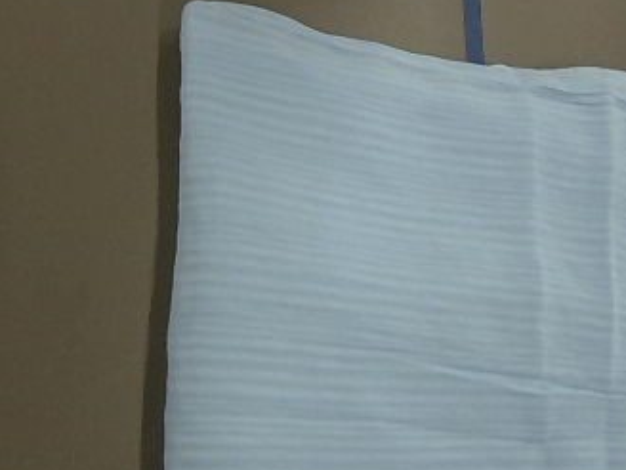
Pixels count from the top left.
Taking depth into account, the point at <418, 312> and the point at <380, 218> are 42 millimetres apart.
The straight-line distance between the point at <224, 392> and the point at <75, 239> is 78 millimetres.
The distance of the point at <338, 407> from the point at <117, 346> is about 88 millimetres.
The point at <338, 407> lies at roughly 347 millimetres from the camera.
